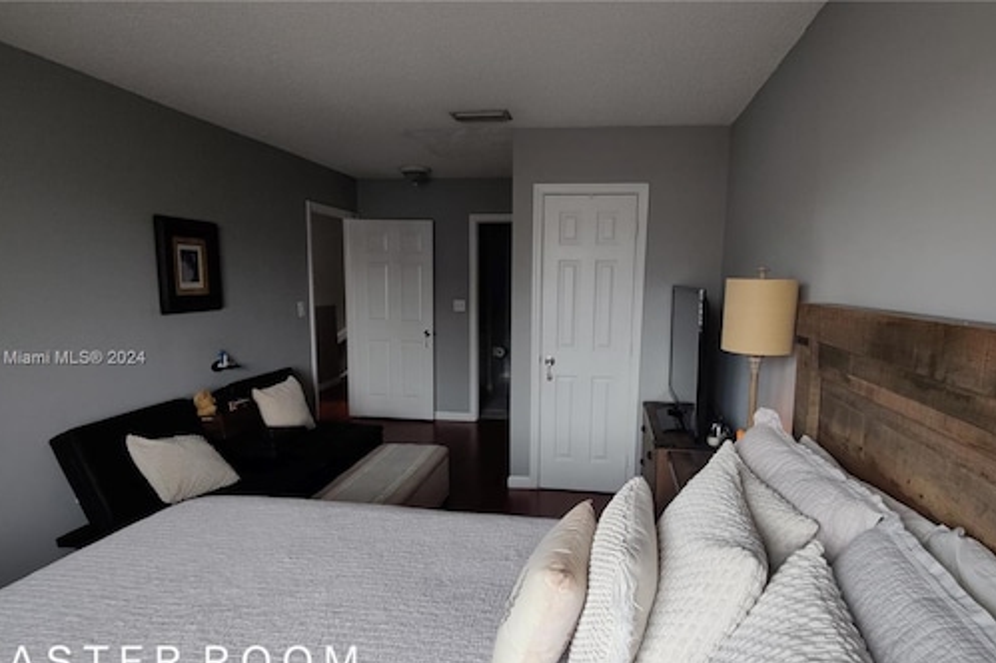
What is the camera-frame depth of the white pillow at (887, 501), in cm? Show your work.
Edge pixels: (796, 439), (935, 533)
True span across the line of sight: about 35.6 cm
Apparent span = sqrt((935 - 796)^2 + (533 - 439)^2) = 168 px
Focal length: about 510 px
Distance = focal length * true span / apparent span = 510 * 35.6 / 168 = 108.1 cm
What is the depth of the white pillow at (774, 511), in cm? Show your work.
Edge pixels: (740, 462), (777, 569)
True span across the line of sight: about 23.4 cm
Apparent span = sqrt((777 - 740)^2 + (569 - 462)^2) = 113 px
Distance = focal length * true span / apparent span = 510 * 23.4 / 113 = 105.6 cm
